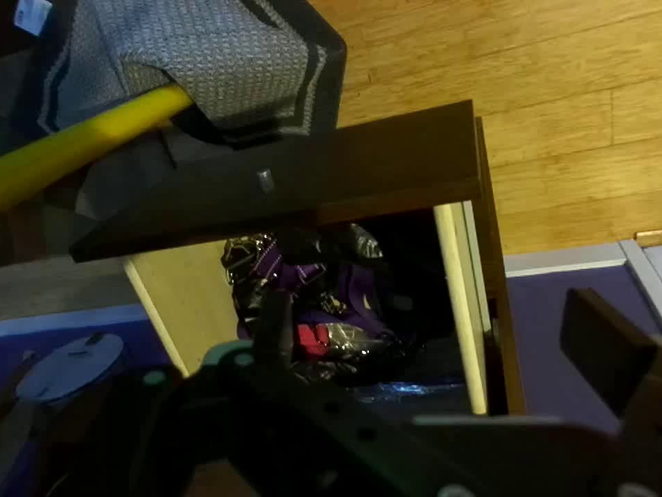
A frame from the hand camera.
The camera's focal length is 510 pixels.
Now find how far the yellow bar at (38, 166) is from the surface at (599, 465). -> 83 cm
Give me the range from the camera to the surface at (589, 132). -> 124 cm
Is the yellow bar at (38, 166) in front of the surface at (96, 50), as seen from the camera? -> Yep
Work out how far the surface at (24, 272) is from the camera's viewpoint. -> 189 cm
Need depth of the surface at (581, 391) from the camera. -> 99 cm
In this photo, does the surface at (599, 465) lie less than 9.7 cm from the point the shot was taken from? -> Yep
